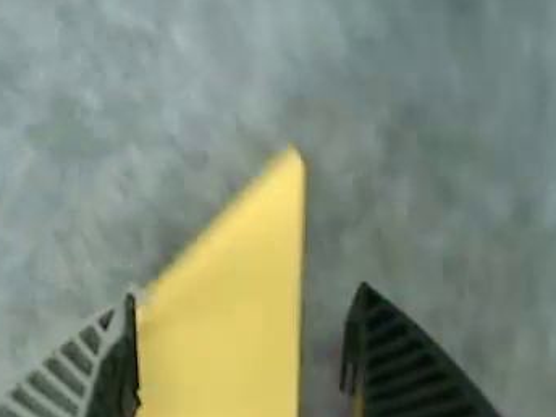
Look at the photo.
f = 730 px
The distance between the lens and the yellow triangle at (227, 391) is 139 millimeters.
The range offset of pixel (461, 107) beyond pixel (15, 244) is 21 millimeters.
From the viewpoint of this photo, pixel (264, 222) is 136 millimeters away.
The z-distance from the camera to pixel (167, 277) is 134 millimeters.
